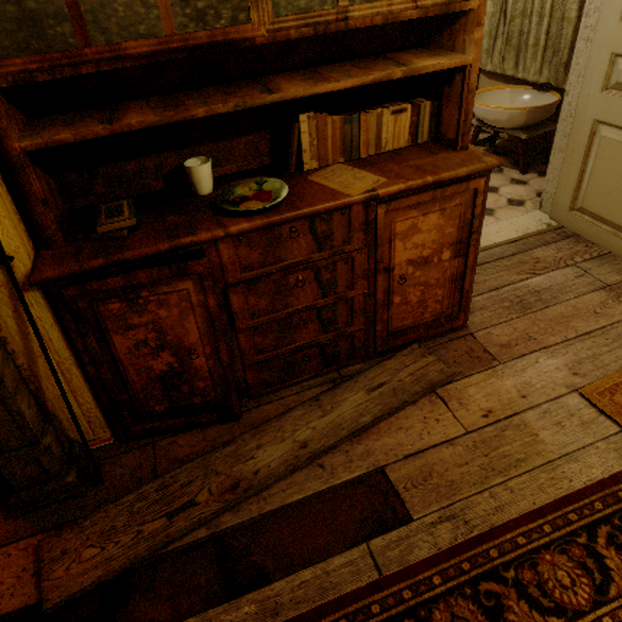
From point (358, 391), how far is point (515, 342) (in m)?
0.89

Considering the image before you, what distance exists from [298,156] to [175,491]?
1494mm

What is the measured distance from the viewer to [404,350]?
2.41 metres

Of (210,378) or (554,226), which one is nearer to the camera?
(210,378)

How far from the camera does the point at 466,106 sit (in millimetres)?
1921

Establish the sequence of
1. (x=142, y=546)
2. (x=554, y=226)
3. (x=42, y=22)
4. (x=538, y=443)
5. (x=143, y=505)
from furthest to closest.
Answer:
(x=554, y=226), (x=538, y=443), (x=143, y=505), (x=142, y=546), (x=42, y=22)

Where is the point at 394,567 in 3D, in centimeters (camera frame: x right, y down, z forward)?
(28, 86, 171)

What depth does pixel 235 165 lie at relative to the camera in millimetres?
2042

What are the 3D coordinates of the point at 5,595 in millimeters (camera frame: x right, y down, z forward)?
(-1085, 991, 1692)

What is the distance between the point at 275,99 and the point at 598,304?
2.12 meters

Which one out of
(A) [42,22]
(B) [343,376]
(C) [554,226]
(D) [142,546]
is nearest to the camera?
(A) [42,22]

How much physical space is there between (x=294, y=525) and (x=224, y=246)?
1088mm

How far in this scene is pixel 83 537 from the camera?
5.85ft

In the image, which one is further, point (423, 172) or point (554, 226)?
point (554, 226)

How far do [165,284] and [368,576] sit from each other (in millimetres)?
1223

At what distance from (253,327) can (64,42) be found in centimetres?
126

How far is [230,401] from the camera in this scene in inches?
83.5

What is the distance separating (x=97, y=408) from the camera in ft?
6.58

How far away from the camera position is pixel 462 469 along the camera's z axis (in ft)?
6.45

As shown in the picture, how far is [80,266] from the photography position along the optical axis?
60.5 inches

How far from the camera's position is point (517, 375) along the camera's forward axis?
90.9 inches

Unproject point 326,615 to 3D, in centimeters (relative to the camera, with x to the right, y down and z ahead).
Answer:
(4, 96, 160)

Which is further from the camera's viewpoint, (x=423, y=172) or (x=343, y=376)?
(x=343, y=376)
